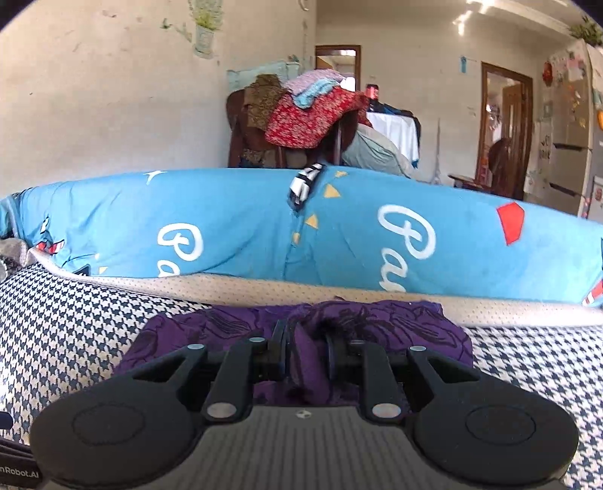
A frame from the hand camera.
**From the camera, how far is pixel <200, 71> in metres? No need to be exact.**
1.1 m

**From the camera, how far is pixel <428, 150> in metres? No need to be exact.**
3.5 m

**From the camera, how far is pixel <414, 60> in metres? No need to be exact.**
3.0 m

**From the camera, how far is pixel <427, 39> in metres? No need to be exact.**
2.7 m

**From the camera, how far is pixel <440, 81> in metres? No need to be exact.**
3.0 m

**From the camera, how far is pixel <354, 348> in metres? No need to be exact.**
0.1 m

